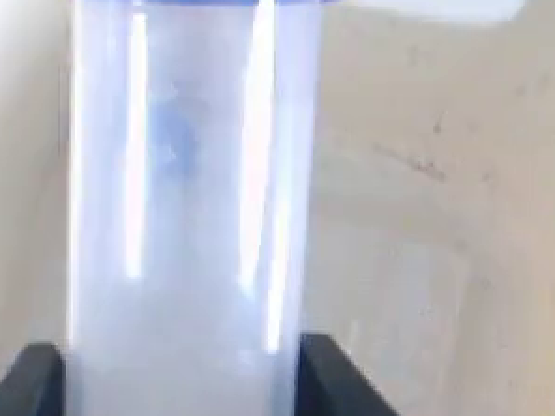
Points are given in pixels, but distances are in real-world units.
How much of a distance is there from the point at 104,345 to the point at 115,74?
0.028m

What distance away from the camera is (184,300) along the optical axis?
9.4 cm

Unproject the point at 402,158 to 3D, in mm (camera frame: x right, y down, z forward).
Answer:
(37, -15, 284)

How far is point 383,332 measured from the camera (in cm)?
29.1

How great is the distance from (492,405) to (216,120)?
0.216m

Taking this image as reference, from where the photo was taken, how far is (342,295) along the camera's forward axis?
0.961 feet

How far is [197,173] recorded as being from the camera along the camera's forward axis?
0.092 meters

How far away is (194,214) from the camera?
93 mm

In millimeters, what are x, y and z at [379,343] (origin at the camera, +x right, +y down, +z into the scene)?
(31, 41, 291)

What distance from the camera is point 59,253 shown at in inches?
11.36

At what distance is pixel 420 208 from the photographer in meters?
0.292

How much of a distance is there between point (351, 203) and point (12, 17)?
0.426 feet

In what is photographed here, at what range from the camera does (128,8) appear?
0.090 m

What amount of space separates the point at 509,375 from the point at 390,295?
0.133 feet

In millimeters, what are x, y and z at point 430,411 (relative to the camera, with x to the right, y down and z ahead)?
(45, 60, 287)

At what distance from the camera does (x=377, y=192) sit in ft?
0.960

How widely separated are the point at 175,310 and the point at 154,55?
26mm
